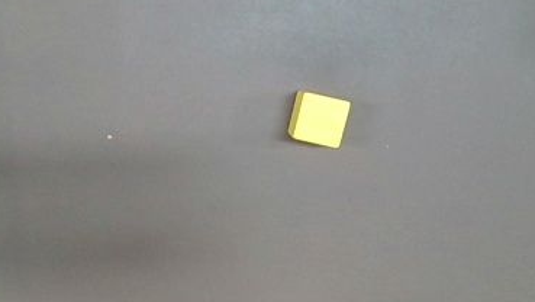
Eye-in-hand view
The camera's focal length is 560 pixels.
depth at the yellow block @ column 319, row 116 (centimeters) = 57.6
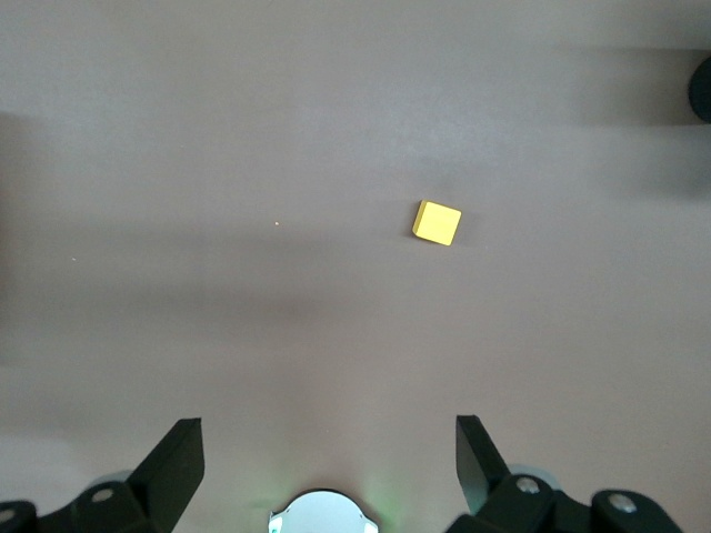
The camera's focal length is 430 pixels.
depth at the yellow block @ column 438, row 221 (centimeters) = 58.2
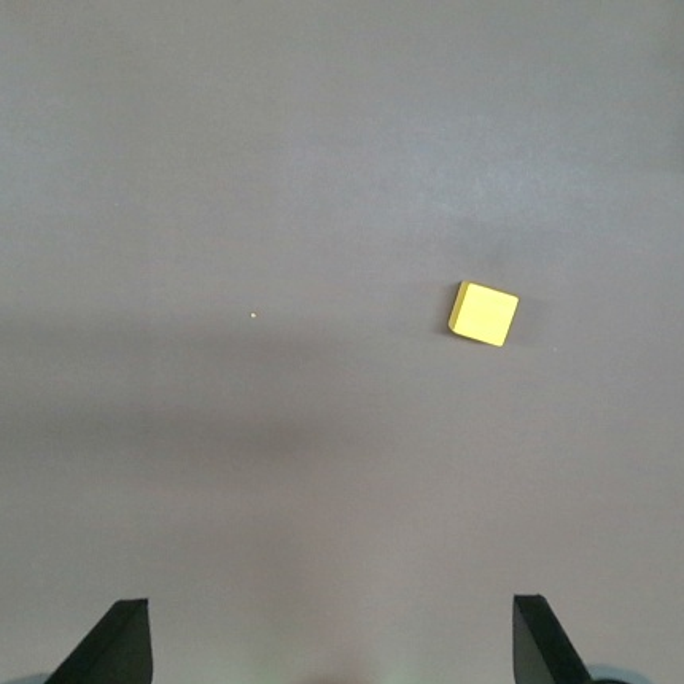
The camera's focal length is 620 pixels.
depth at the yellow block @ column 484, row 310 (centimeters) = 57.9
